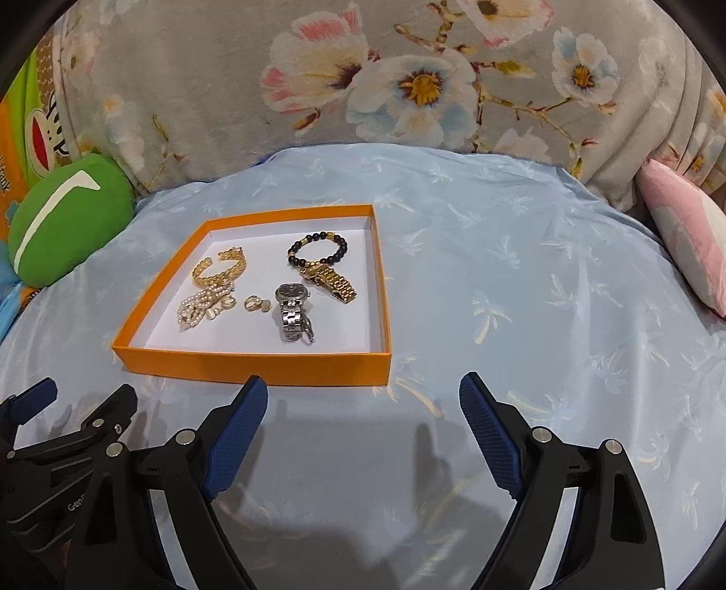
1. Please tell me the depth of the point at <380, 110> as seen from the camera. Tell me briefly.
Depth: 38.4cm.
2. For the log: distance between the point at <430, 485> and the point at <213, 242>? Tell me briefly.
Approximately 34.3cm.
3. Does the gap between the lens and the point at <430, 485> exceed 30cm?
No.
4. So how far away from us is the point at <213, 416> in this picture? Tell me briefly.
Its depth is about 7.9cm.
